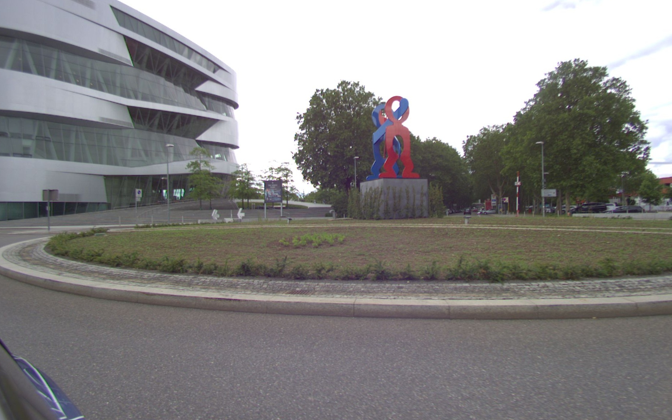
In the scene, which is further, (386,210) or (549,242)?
(386,210)

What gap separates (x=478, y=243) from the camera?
9.78 metres

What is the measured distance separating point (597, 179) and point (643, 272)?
5137cm

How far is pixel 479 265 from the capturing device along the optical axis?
696 cm

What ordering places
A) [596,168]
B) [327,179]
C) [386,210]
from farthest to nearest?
[327,179], [596,168], [386,210]

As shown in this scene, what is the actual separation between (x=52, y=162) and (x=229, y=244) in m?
76.4

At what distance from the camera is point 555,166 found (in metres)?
48.1

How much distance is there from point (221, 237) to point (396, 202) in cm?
1084

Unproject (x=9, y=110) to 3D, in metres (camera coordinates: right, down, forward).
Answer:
(-57.56, -17.01, 63.55)

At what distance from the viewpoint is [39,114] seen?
66788mm

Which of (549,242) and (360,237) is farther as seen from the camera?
(360,237)

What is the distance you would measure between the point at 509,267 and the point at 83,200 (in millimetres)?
86175

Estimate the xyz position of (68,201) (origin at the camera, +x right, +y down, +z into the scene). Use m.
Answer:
(-52.14, -1.70, 70.50)

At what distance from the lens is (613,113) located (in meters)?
45.6

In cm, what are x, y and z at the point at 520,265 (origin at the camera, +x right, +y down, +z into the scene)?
(313, 91, 617)

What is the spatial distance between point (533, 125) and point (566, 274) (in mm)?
52209

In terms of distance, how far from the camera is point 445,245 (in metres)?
9.49

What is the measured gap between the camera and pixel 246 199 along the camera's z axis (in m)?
76.5

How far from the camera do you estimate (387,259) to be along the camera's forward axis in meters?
8.04

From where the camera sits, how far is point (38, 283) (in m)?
6.84

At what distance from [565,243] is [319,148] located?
61200mm

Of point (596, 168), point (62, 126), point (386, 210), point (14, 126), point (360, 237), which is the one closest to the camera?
point (360, 237)

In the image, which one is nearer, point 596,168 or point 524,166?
point 596,168
